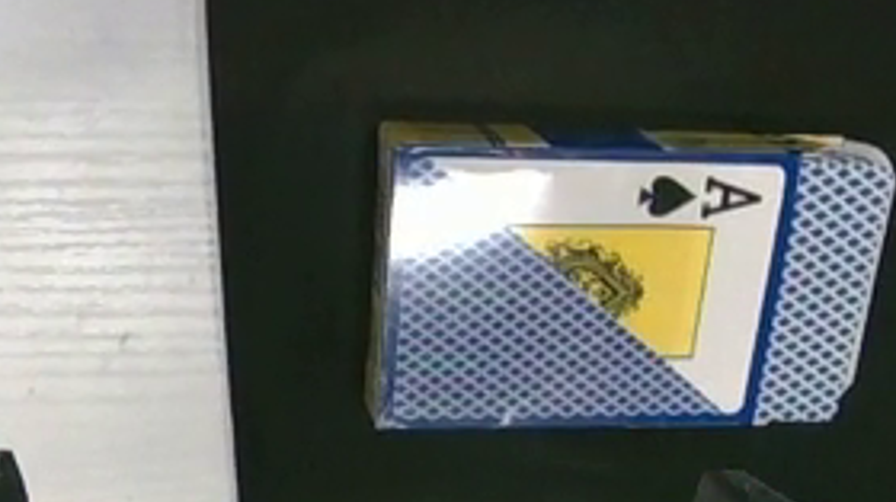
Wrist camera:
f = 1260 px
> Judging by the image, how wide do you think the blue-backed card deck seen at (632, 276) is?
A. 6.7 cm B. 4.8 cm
A. 6.7 cm
